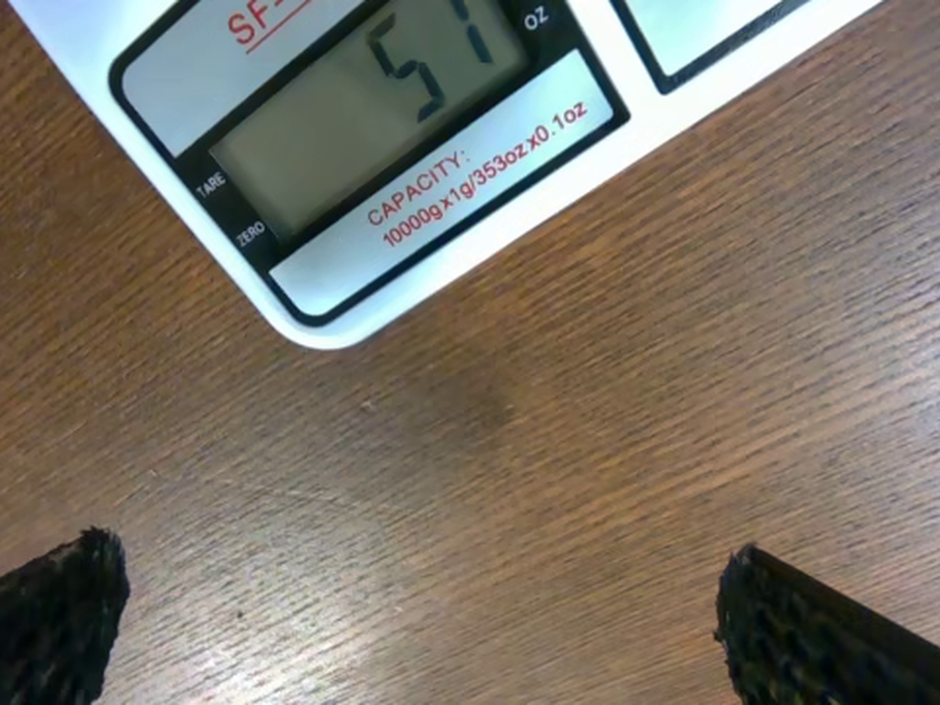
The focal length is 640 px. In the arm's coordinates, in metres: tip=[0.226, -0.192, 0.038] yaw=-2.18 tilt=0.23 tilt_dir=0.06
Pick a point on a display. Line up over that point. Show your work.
Display: pixel (429, 51)
Going straight down, the gripper lands at: (461, 449)
Gap right in the image ≈ -0.004 m
Gap up in the image ≈ 0.078 m
Image right, in the arm's axes = (cos(yaw), sin(yaw)) = (cos(-2.18), sin(-2.18)) = (-0.572, -0.820)
Image up, in the arm's axes = (-sin(yaw), cos(yaw)) = (0.820, -0.572)
Move = gap right · image right + gap up · image up = -0.004 · (-0.572, -0.820) + 0.078 · (0.820, -0.572) = (0.066, -0.041) m
New position = tip + move = (0.226, -0.192) + (0.066, -0.041) = (0.292, -0.233) m
Distance to move = √(0.066² + (-0.041)²) = 0.078 m
Lined up before the move (within 0.02 m)? 0.078 ≥ 0.02, so no
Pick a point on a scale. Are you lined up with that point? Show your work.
Scale: pixel (361, 136)
Going straight down, the gripper lands at: (461, 449)
Gap right in the image ≈ -0.016 m
Gap up in the image ≈ 0.065 m
Image right, in the arm's axes = (cos(yaw), sin(yaw)) = (cos(-2.18), sin(-2.18)) = (-0.572, -0.820)
Image up, in the arm's axes = (-sin(yaw), cos(yaw)) = (0.820, -0.572)
Move = gap right · image right + gap up · image up = -0.016 · (-0.572, -0.820) + 0.065 · (0.820, -0.572) = (0.062, -0.024) m
New position = tip + move = (0.226, -0.192) + (0.062, -0.024) = (0.288, -0.216) m
Distance to move = √(0.062² + (-0.024)²) = 0.066 m
Lined up (within 0.02 m)? 0.066 ≥ 0.02, so no
